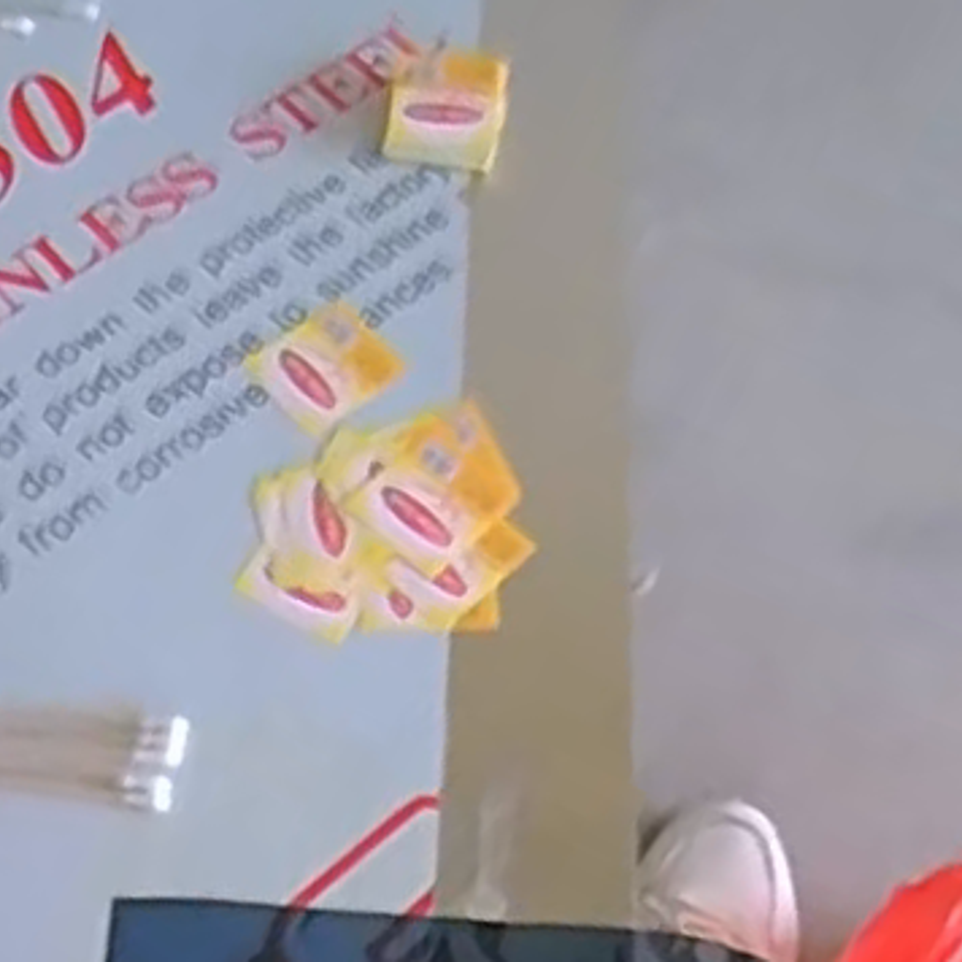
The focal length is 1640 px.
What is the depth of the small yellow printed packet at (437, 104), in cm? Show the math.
Edges: (456, 49), (438, 166)
True size ≈ 4.4 cm
Size in pixels = √((456 − 438)² + (166 − 49)²) = 118 px
Distance from the camera = focal length × true size ÷ size in pixels = 1640 × 4.4 ÷ 118 = 61.2 cm
